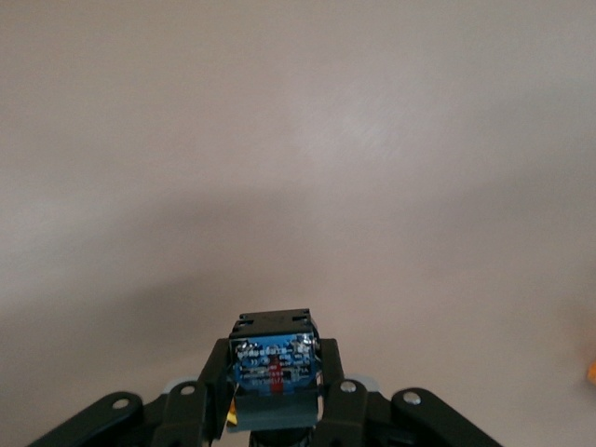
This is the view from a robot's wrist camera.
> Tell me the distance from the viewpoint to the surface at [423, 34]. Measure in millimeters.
approximately 372 millimeters
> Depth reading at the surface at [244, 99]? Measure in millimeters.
approximately 368 millimeters
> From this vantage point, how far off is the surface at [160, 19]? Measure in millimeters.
approximately 352 millimeters
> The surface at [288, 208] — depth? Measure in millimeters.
approximately 387 millimeters
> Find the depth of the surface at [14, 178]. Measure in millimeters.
approximately 363 millimeters
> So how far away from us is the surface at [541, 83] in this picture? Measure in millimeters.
approximately 388 millimeters
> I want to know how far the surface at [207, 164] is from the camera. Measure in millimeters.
approximately 375 millimeters
